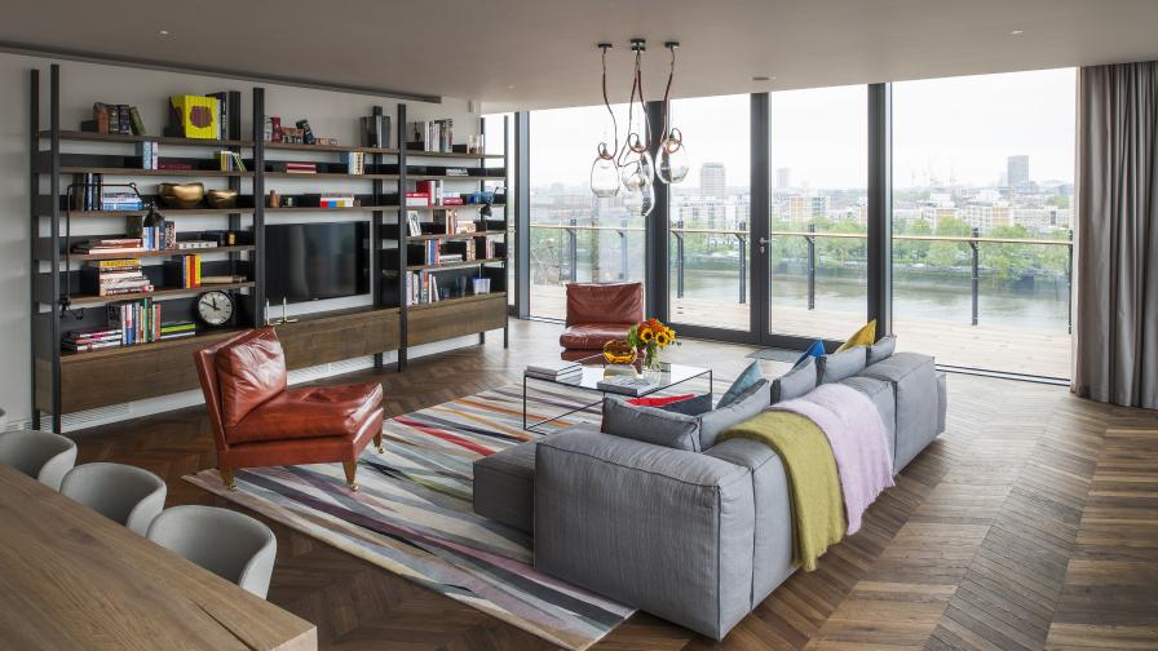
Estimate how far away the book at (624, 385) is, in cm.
565.6
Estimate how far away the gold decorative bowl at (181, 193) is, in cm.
617.6
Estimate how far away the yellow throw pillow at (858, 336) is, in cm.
536.3
